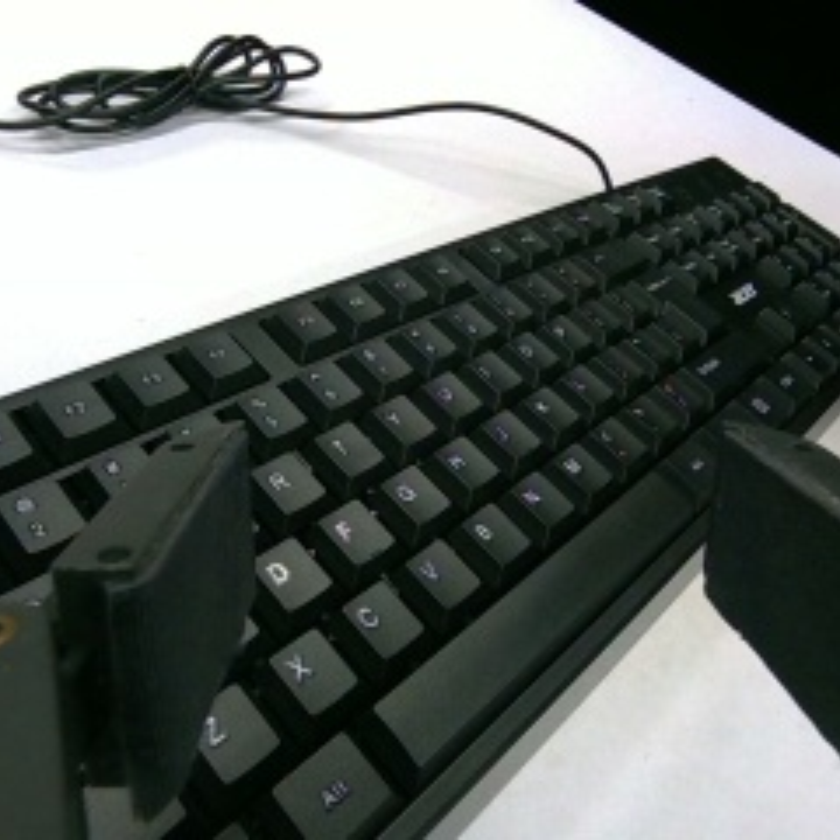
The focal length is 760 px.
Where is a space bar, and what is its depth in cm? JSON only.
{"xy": [432, 712], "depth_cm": 14.9}
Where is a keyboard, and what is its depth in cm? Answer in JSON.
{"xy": [484, 397], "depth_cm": 21.6}
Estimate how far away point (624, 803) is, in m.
0.166
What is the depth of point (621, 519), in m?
0.199
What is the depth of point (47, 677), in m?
0.061
